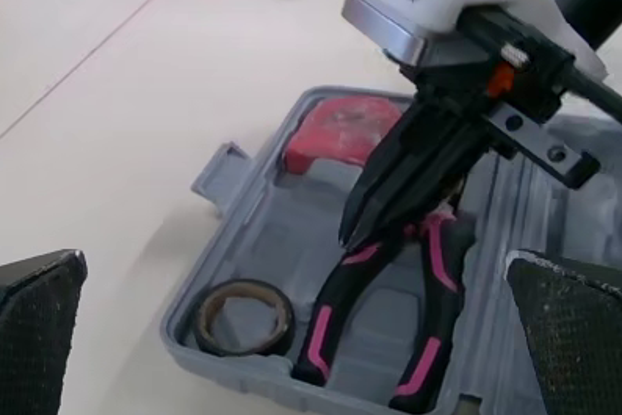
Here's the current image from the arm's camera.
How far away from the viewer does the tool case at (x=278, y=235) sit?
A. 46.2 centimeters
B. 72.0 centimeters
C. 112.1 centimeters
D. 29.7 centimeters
D. 29.7 centimeters

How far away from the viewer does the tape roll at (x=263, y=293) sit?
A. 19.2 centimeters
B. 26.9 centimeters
B. 26.9 centimeters

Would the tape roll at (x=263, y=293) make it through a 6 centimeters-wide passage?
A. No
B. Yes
B. Yes

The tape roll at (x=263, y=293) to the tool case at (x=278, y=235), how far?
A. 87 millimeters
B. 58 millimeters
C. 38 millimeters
C. 38 millimeters

